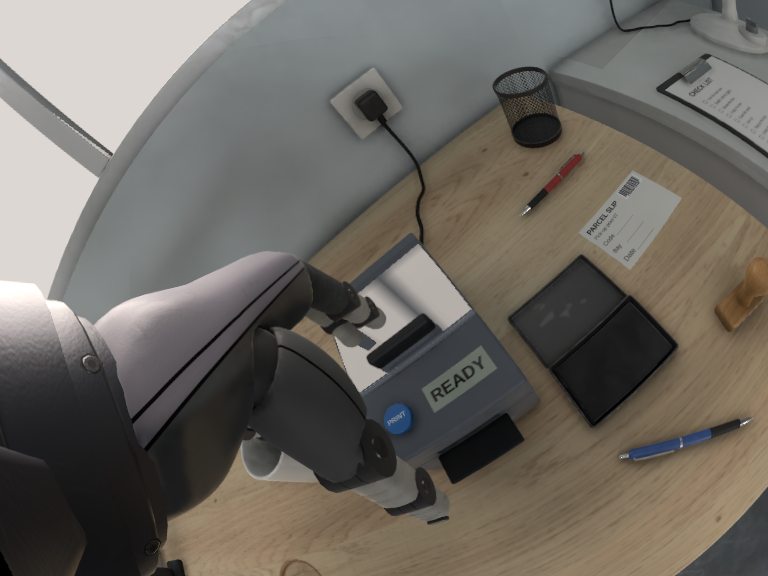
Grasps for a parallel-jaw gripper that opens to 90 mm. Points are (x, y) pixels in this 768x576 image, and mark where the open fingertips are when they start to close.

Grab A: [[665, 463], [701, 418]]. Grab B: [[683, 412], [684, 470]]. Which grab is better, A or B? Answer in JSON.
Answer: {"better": "B", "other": "slips"}

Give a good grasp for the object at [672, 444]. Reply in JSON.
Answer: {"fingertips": [[686, 407], [687, 472]]}

